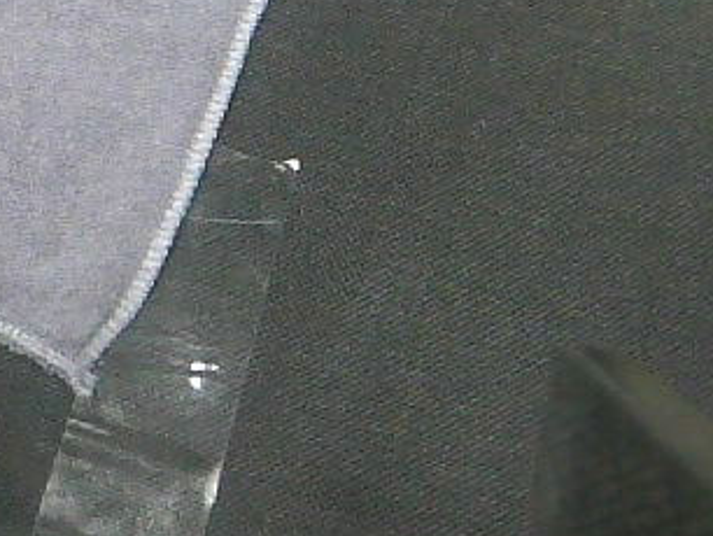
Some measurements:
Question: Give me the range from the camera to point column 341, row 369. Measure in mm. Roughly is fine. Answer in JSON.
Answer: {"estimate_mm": 336}

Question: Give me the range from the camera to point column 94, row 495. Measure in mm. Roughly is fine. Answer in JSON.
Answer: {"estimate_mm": 318}

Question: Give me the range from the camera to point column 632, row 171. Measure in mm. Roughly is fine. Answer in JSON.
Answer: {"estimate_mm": 366}

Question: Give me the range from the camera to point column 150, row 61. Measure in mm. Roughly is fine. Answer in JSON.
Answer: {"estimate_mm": 357}

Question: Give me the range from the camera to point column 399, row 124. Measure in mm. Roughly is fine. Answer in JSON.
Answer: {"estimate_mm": 361}

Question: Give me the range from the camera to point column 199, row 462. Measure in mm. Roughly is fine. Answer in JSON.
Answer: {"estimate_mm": 324}

